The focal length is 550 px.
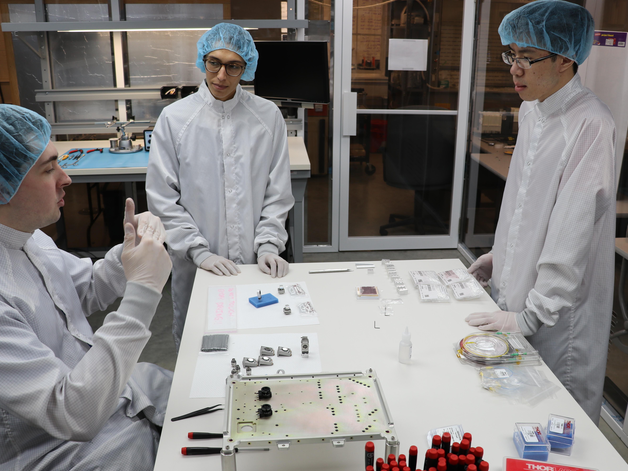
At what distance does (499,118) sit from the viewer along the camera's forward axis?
3859 millimetres

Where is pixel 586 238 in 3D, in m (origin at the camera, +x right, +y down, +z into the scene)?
(0.76, 0.01, 1.50)

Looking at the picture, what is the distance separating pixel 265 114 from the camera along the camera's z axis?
89.8 inches

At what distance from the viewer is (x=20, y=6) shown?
13.0 ft

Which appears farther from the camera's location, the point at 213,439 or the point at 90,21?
the point at 90,21

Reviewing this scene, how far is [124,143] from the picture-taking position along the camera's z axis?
374cm

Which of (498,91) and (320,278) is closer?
(320,278)

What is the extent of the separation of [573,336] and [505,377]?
44cm

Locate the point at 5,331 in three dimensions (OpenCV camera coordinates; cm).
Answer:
(-61, 19, 113)

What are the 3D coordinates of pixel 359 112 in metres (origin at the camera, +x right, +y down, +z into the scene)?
(0.35, -0.93, 4.13)

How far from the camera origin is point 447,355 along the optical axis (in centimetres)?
148

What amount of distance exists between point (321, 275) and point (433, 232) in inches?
105

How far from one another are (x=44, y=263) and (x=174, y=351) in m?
1.75

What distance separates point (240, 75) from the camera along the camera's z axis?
2.24 metres

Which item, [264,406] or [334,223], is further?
[334,223]

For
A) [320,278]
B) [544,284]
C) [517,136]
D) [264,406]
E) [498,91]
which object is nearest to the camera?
[264,406]

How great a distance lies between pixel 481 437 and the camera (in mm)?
1177

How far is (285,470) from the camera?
1.11 meters

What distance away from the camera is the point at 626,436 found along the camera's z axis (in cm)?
232

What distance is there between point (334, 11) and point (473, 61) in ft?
3.56

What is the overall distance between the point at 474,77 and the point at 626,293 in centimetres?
220

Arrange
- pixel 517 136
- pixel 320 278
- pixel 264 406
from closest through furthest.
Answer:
pixel 264 406
pixel 320 278
pixel 517 136

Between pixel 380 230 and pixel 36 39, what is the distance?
2882mm
